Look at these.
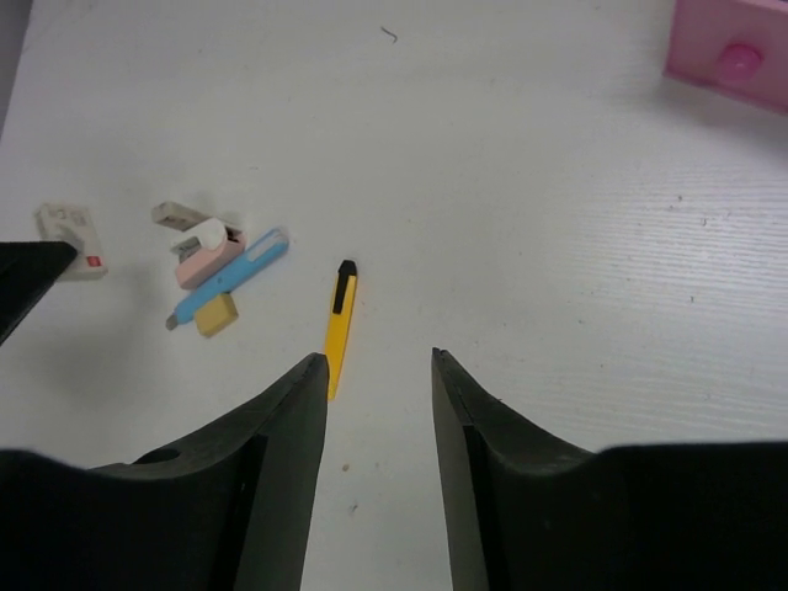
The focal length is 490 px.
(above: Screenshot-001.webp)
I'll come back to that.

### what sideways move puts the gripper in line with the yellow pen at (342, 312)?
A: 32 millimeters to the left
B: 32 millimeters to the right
A: 32 millimeters to the left

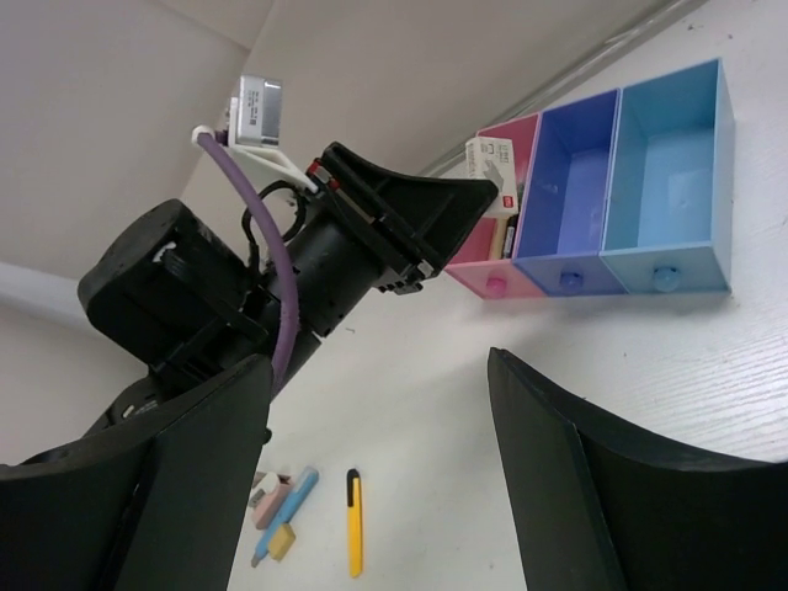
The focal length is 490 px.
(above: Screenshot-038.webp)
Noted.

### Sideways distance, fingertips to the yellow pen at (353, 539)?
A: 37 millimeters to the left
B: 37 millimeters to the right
A: 37 millimeters to the left

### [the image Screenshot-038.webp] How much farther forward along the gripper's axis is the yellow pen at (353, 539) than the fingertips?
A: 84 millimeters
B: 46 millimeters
B: 46 millimeters

